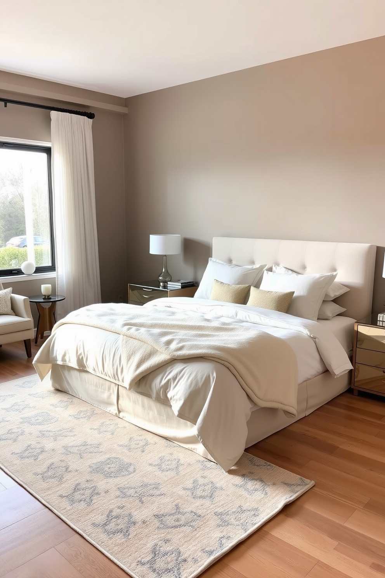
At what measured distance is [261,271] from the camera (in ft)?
14.4

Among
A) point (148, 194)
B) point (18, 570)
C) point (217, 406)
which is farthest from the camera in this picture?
point (148, 194)

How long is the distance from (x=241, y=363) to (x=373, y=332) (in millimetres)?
1379

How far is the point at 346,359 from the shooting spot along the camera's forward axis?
3389mm

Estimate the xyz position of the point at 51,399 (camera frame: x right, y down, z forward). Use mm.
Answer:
(-1056, 829, 3510)

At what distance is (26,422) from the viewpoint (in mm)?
3109

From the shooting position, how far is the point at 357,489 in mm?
2379

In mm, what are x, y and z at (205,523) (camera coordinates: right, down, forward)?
(59, 1039, 2074)

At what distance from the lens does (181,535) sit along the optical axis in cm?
199

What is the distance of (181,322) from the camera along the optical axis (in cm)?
329

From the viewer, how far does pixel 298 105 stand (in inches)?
168

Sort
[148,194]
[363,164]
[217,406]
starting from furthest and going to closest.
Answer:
[148,194]
[363,164]
[217,406]

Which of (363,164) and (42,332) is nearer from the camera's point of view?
(363,164)

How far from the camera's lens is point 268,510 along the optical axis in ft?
7.11

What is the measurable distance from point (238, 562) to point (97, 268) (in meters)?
4.29

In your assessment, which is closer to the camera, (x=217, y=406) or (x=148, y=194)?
(x=217, y=406)

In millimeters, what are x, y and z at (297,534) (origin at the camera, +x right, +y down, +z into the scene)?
(454, 1066, 2031)

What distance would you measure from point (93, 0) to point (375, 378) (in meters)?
3.32

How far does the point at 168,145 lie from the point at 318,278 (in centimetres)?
268

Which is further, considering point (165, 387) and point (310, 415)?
point (310, 415)

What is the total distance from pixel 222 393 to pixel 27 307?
109 inches

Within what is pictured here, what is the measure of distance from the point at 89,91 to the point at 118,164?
92 centimetres

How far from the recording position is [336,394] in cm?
359
